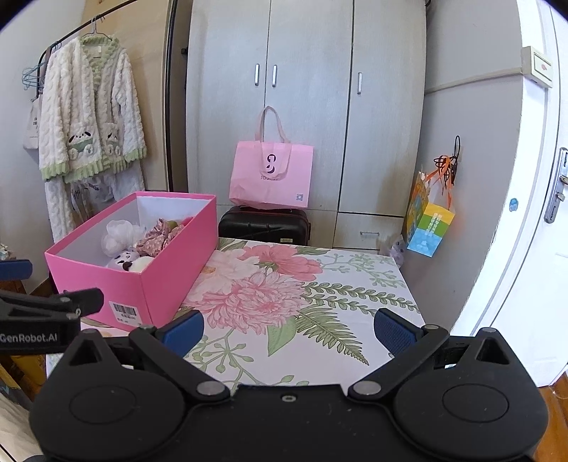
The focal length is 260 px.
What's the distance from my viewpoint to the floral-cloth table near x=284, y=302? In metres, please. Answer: 0.420 m
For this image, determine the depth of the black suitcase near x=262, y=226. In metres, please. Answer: 1.020 m
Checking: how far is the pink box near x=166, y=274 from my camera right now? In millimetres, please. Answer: 333 mm
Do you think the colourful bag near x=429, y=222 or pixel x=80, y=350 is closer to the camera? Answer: pixel x=80, y=350
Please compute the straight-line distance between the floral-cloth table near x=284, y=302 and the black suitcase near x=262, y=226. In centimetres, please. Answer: 63.4 cm
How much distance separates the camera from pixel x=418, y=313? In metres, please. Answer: 0.415 m
